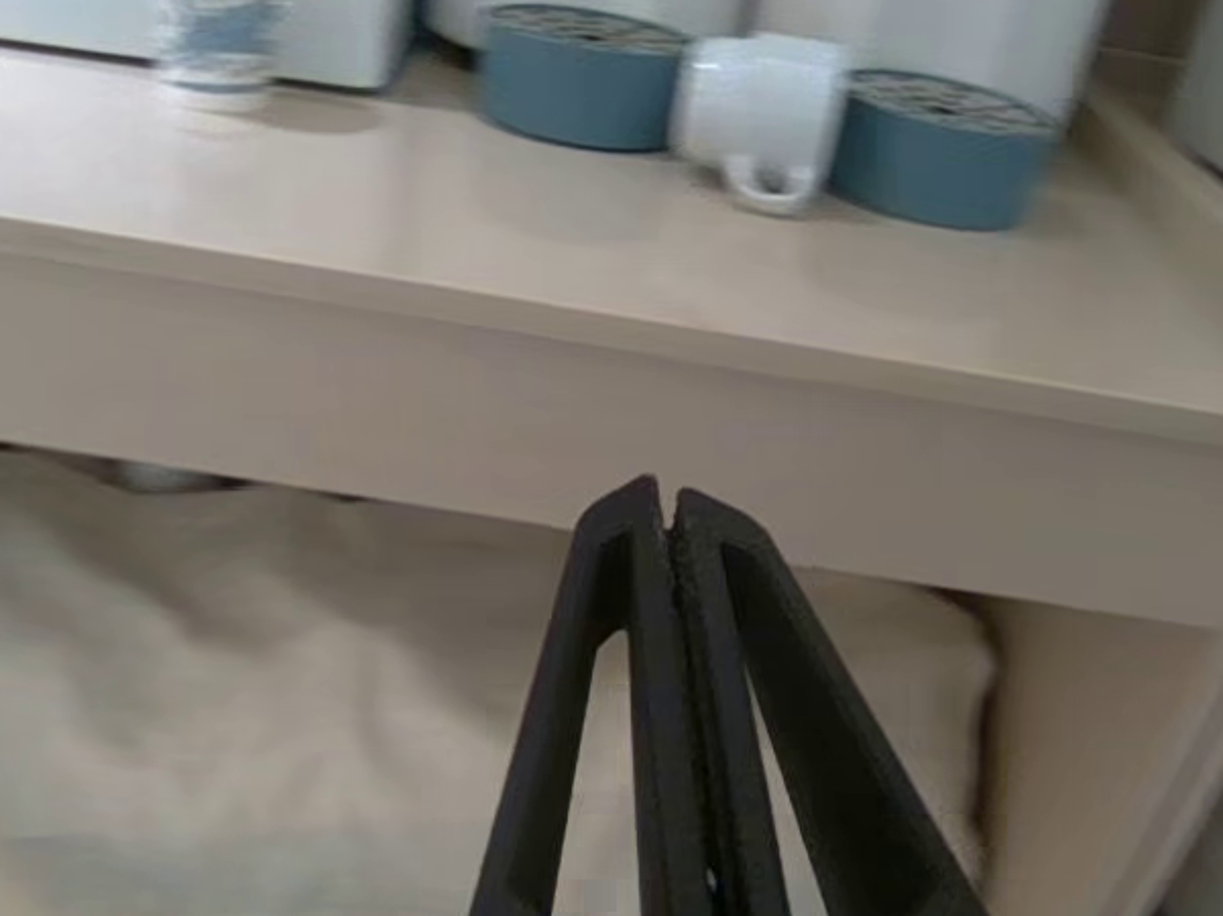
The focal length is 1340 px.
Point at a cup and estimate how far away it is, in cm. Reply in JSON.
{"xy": [766, 112], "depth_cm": 64.5}
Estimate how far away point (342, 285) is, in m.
0.52
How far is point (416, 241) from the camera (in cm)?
55.8
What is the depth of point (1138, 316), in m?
0.61
